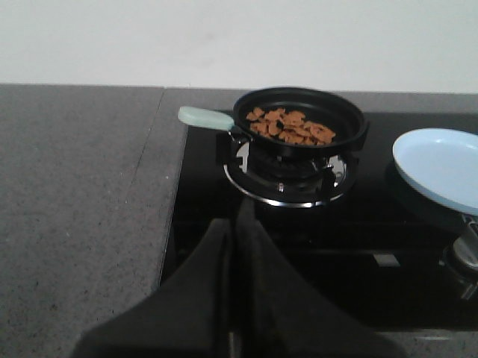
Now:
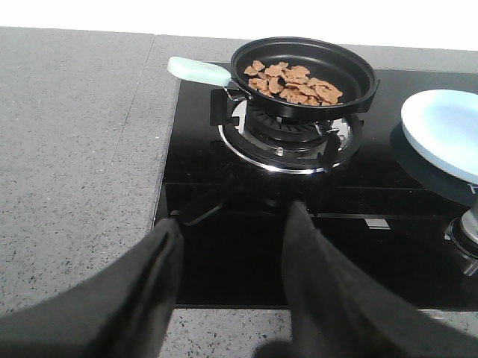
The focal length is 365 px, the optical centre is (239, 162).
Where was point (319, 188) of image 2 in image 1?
[318, 220]
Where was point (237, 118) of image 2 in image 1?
[241, 158]
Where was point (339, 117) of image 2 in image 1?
[333, 155]
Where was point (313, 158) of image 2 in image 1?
[312, 192]
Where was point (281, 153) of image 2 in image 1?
[282, 188]
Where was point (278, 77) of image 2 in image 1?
[277, 121]
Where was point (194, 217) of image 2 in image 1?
hidden
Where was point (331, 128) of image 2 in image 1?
[327, 165]
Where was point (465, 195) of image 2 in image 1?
[457, 224]
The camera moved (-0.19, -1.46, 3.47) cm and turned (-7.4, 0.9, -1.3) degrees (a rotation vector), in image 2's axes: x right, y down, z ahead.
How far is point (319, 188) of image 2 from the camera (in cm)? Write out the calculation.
Same point in image 1: (318, 220)
Lens distortion: small
With the camera's turn undone = (318, 220) rotated by (7.4, -0.9, 1.3) degrees = (310, 174)
Shift in y = 174 - 188 = -14 px
Pixels from centre = 174 - 162 = 12 px
Depth = (focal length * move down - pixels from centre * move ahead) / shift = (365 * (-1.46) - 12 * 3.47) / (-14) = (-532.9 - 41.64) / (-14) = -574.54 / (-14) = 41.0 cm
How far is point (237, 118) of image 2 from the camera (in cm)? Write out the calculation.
Same point in image 1: (241, 158)
Lens distortion: small
With the camera's turn undone = (241, 158) rotated by (7.4, -0.9, 1.3) degrees = (236, 111)
Shift in y = 111 - 118 = -7 px, too small to triangulate
Depth by eye ≈ 45.1 cm
